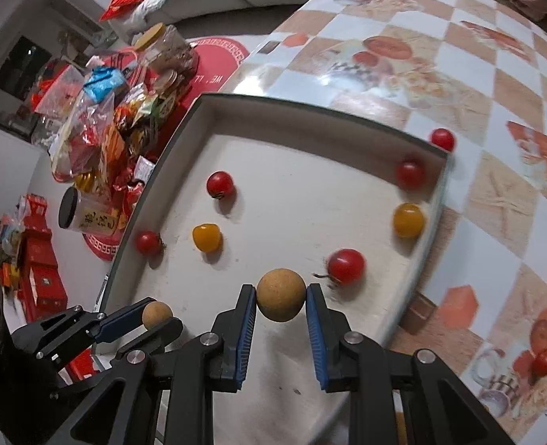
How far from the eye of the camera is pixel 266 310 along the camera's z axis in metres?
0.113

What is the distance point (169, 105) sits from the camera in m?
0.450

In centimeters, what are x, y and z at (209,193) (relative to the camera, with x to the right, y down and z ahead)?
(-4.9, -2.2, 18.2)

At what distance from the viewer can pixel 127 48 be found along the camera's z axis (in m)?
0.566

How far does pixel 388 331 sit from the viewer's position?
0.348 ft

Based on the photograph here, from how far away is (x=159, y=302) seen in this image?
0.160 meters

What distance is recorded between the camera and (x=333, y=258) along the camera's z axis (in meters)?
0.138

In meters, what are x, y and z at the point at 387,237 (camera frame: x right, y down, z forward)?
(0.074, 0.009, 0.147)

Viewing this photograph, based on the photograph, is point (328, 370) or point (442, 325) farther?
point (442, 325)

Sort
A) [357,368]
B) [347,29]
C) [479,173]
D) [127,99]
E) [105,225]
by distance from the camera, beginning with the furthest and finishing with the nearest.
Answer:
[127,99] → [105,225] → [347,29] → [479,173] → [357,368]

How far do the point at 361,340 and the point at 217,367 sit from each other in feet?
0.164

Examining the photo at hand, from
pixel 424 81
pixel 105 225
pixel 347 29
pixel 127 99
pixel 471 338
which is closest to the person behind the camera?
pixel 471 338

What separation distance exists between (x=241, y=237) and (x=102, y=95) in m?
0.686

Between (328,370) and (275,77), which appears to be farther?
(275,77)

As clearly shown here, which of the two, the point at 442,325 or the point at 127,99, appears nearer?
the point at 442,325

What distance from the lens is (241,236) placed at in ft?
0.594

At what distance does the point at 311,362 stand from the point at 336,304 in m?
0.043

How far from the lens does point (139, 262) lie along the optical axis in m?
0.209

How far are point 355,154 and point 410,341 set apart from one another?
13.6 cm

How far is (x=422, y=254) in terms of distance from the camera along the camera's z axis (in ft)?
0.358

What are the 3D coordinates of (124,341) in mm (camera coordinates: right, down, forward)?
(-157, 122, 200)

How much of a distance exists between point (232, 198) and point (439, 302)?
0.170 m
